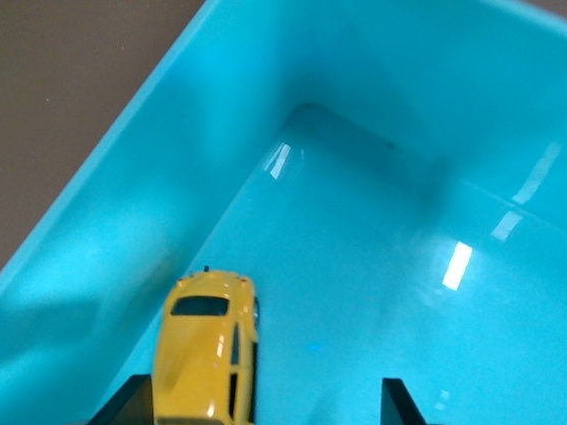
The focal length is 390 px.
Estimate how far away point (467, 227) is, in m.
0.209
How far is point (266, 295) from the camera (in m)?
0.209
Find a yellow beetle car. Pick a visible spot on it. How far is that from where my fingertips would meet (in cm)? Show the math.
Where the fingertips would meet: at (270, 386), depth ≈ 16.4 cm
Yellow beetle car: at (205, 360), depth ≈ 16.9 cm
Forward = object depth - fingertip depth = 16.9 - 16.4 = 0.5 cm
Right of the fingertips ≈ -2.9 cm
Down from the fingertips ≈ -0.9 cm
Total distance = √(forward² + right² + down²) = √(0.5² + (-2.9)² + (-0.9)²) = 3.1 cm
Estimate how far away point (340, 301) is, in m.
0.206
